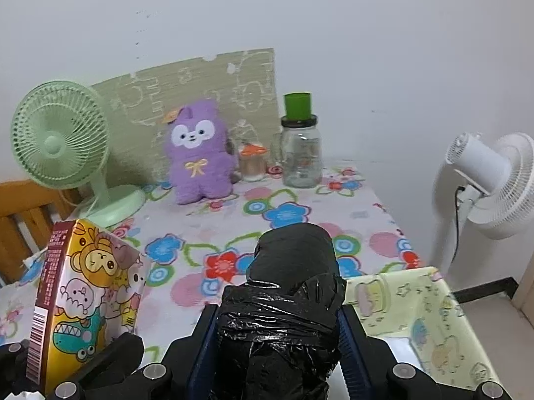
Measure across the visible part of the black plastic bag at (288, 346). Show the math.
True size ≈ 4.1 cm
Opposite edges: (219, 345), (337, 347)
Apparent size = √((337 - 219)² + (347 - 345)²) = 118 px
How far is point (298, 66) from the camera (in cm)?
60.1
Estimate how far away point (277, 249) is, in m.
0.131
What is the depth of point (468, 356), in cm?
18.5
